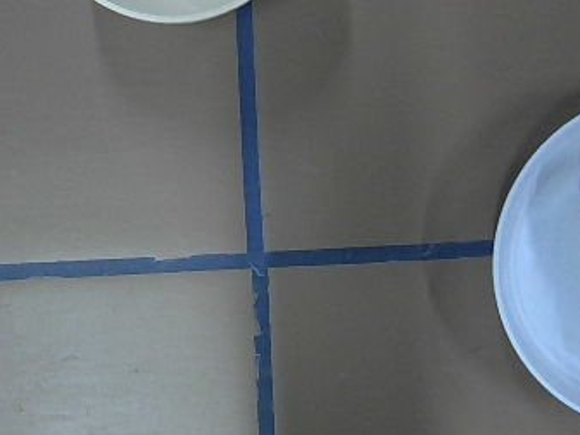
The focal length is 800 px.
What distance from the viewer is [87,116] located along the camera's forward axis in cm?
48.4

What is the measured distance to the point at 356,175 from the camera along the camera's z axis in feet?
1.629

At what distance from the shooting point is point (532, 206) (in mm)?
499

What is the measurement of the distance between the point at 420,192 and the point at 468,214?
0.033 meters

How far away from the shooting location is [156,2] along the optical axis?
450 millimetres

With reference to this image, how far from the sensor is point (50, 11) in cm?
48.2

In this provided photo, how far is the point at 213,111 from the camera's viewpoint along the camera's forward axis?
49.0 centimetres

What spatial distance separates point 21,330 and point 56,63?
166mm

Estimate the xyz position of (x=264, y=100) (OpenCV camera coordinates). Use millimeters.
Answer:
(-16, -71, 492)

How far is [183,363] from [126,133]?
0.146 meters

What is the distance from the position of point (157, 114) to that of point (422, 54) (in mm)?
164

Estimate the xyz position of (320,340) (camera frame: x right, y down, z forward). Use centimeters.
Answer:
(1.9, 7.7, 49.6)

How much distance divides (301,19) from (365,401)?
0.237 m

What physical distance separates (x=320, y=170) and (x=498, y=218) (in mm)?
113

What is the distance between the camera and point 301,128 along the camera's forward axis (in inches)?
19.44

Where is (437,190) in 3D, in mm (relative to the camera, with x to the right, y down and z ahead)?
(90, -16, 501)

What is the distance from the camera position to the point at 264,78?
49.2 centimetres

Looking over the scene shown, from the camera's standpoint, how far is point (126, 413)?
1.599 feet
